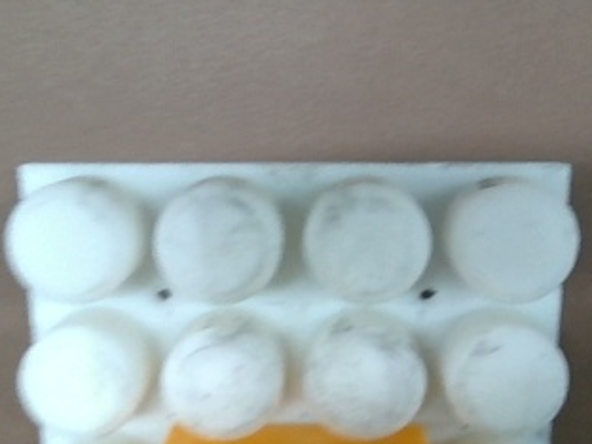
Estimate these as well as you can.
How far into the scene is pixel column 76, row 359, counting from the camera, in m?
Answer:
~0.168 m
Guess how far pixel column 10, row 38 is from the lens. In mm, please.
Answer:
~178 mm
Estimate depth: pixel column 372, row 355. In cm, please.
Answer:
~16.4 cm
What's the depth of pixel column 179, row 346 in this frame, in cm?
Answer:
~16.8 cm
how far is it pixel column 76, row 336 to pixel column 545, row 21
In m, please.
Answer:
~0.132 m
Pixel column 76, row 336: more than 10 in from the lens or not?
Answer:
no
